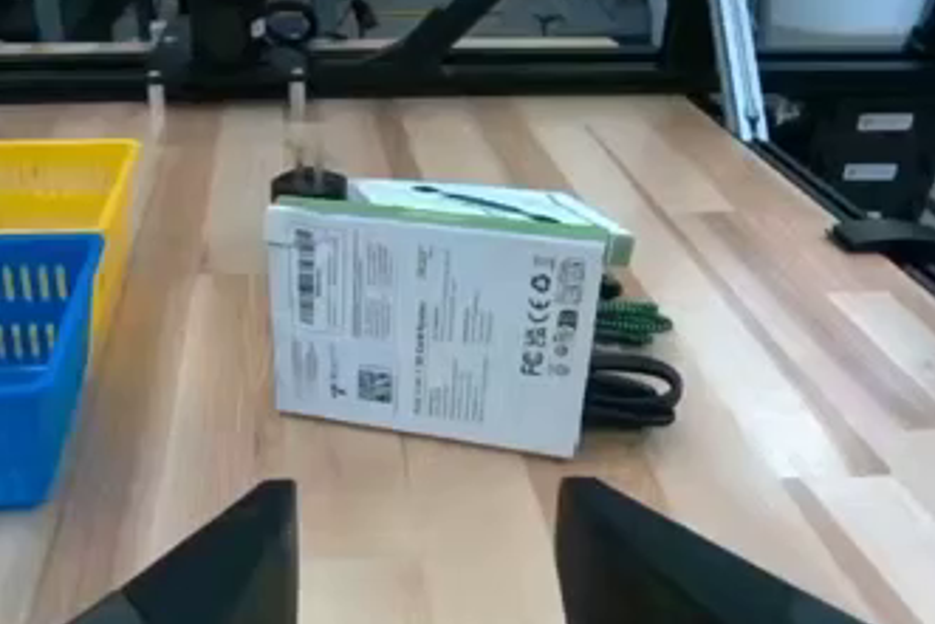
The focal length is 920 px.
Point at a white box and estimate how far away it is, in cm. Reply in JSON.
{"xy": [433, 306], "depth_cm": 32.4}
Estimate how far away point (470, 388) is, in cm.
33.7
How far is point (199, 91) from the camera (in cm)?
71.8
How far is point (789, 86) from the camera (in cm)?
74.6
